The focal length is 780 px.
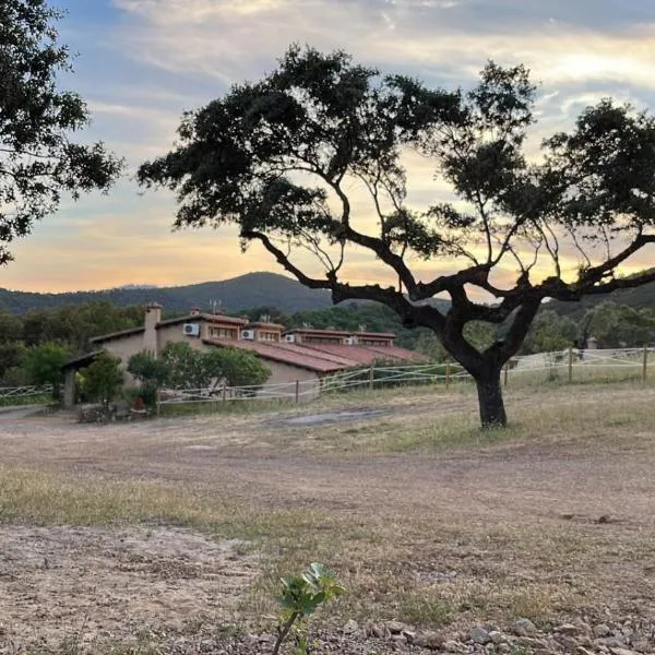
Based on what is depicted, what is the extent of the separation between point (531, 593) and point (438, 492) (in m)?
5.82

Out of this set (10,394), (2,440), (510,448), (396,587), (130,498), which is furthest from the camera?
(10,394)

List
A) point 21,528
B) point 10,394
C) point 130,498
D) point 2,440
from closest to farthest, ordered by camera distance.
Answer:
1. point 21,528
2. point 130,498
3. point 2,440
4. point 10,394

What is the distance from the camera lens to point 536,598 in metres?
5.06

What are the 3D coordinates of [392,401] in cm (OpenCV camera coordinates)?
(240, 272, 2872)

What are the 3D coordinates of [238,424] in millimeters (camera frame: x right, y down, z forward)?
(-2990, 3247, 26109)

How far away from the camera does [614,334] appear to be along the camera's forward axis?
55719 mm

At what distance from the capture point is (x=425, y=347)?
68.3 m

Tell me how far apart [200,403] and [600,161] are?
22.1 m

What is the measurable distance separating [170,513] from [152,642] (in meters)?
4.42

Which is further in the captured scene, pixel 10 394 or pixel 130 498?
pixel 10 394

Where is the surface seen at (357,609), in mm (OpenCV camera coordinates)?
(189, 1775, 4887)

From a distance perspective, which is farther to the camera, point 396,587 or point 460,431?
point 460,431

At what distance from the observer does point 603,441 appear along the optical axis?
51.3ft

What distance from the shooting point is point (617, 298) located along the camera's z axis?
70062mm

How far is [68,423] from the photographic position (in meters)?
34.8

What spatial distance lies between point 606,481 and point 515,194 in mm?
7781

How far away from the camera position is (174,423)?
29.3 metres

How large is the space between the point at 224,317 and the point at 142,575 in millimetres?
41980

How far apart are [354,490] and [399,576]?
220 inches

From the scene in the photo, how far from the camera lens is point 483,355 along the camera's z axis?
62.1 ft

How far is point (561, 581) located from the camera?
5.60 m
